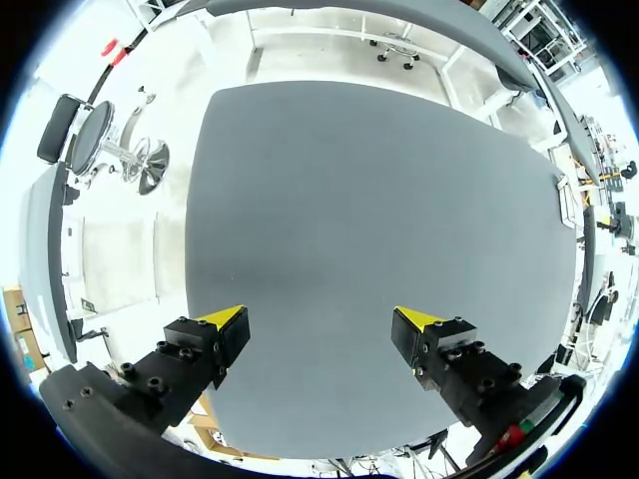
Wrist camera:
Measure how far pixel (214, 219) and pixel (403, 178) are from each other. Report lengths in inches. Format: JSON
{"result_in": 10.6}

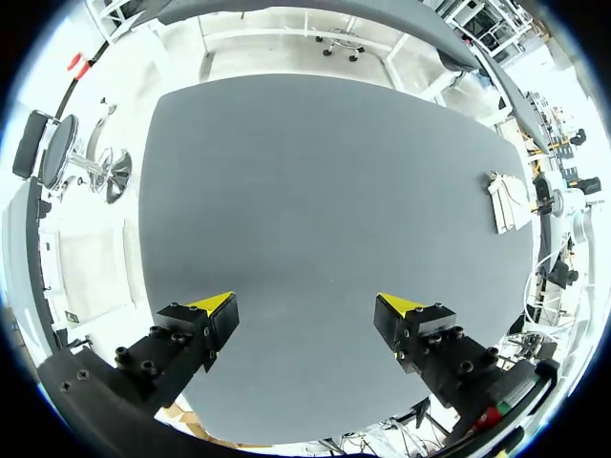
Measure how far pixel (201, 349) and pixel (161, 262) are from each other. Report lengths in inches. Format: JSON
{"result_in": 8.9}

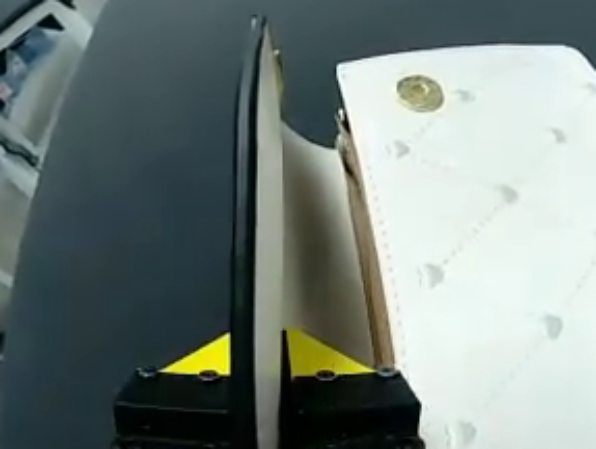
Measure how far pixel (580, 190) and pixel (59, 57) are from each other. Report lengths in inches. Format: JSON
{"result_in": 145.8}

